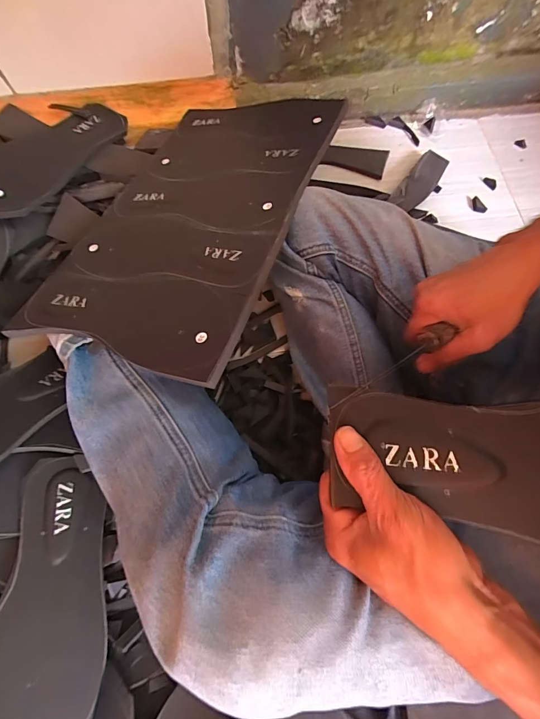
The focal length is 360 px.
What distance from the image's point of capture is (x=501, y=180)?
1.895ft

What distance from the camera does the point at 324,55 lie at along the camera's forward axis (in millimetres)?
546

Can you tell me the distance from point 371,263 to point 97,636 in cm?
42.8

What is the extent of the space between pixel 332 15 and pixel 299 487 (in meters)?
0.638

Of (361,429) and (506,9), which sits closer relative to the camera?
(361,429)

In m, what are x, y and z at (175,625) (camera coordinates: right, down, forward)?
(-0.056, 0.159, 0.231)

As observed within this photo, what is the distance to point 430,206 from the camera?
0.553 meters

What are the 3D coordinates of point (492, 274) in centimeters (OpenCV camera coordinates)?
(17.2, -6.6, 27.2)

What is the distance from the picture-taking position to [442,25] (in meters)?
0.527

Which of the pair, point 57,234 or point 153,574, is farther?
point 57,234

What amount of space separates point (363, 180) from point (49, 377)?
525mm

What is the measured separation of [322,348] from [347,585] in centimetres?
23.7

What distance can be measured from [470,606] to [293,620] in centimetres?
9.3

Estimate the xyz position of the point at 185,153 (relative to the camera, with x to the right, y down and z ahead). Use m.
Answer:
(-0.118, -0.293, 0.502)

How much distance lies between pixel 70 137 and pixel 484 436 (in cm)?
64.4

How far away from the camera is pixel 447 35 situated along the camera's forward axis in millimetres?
542

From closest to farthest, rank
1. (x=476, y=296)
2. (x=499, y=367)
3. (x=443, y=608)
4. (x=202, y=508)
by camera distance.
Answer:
1. (x=443, y=608)
2. (x=202, y=508)
3. (x=476, y=296)
4. (x=499, y=367)

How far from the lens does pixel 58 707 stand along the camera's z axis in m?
0.306

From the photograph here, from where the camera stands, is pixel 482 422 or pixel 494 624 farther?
pixel 482 422

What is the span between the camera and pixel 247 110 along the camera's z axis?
51.5cm

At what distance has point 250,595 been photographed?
0.217 m

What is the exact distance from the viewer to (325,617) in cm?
21.0

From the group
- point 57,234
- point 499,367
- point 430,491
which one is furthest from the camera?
point 57,234
